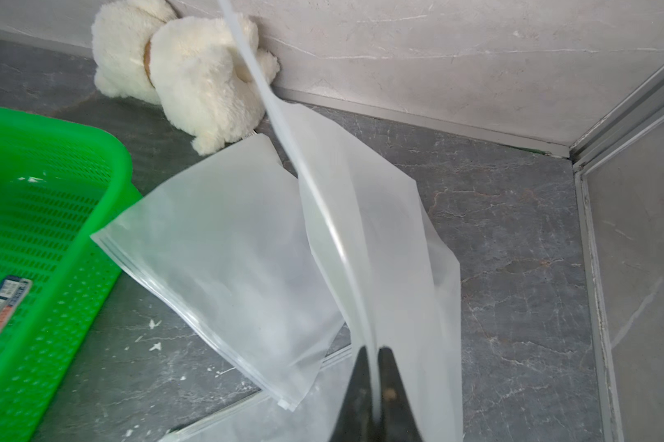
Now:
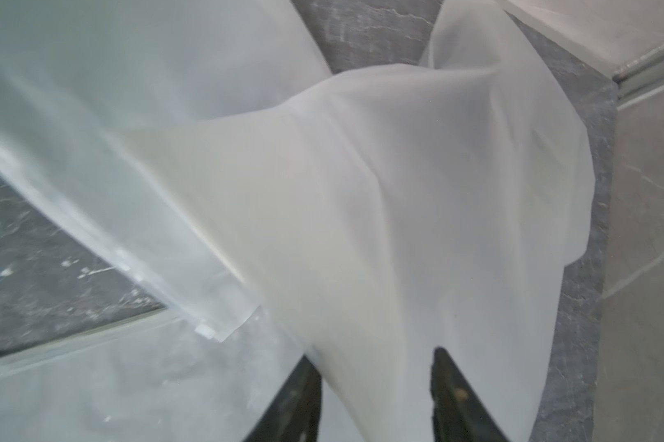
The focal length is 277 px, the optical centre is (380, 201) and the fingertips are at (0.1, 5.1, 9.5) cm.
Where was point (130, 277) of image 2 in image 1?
[243, 373]
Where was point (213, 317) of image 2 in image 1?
[287, 394]
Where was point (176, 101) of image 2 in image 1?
[260, 270]
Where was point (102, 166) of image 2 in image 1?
[230, 314]
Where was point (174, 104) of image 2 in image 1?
[259, 272]
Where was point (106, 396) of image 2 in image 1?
out of view
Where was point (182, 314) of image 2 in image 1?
[270, 393]
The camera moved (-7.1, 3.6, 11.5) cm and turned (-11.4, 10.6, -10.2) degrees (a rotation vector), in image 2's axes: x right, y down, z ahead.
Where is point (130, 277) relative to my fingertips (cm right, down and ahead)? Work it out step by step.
In image 1: (243, 373)
Lens distortion: small
With the camera's turn undone = (243, 373) rotated by (11.4, -10.6, 10.2) degrees = (164, 289)
Disparity in x = 164 - 130 = 34 px
Pixels from centre = 164 - 380 = -216 px
Depth = (focal length * move right - pixels from centre * move ahead) / disparity = (277 * (-7.1) - (-216) * 11.5) / 34 = (-1966.7 - (-2484)) / 34 = 517.3 / 34 = 15.2 cm
Right of the camera: about -13.7 cm
Down from the camera: about 3.9 cm
From the fingertips = (right, down, depth) - fingertips = (-13.7, 3.9, 15.2) - (0.1, 5.1, 9.5) = (-13.8, -1.2, 5.7) cm
Between the fingers? no
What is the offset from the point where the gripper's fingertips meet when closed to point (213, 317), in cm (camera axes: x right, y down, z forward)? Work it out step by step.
In image 1: (287, 394)
Lens distortion: small
With the camera's turn undone = (287, 394) rotated by (11.4, -10.6, 10.2) degrees = (211, 312)
Disparity in y = 312 - 317 = -5 px, too small to triangulate
Estimated depth: about 17.3 cm
Right of the camera: about -10.4 cm
Down from the camera: about 6.8 cm
From the fingertips = (right, down, depth) - fingertips = (-10.4, 6.8, 17.3) - (0.1, 5.1, 9.5) = (-10.5, 1.7, 7.8) cm
Between the fingers? no
